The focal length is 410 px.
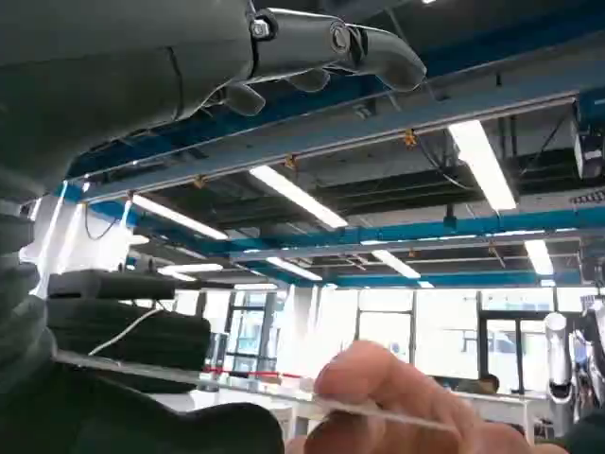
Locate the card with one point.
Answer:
[227, 386]

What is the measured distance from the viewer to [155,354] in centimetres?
56.3

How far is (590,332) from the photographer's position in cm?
165.8

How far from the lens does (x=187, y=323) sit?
616 mm

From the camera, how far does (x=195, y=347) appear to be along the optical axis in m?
0.609

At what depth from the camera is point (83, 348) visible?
0.511 metres
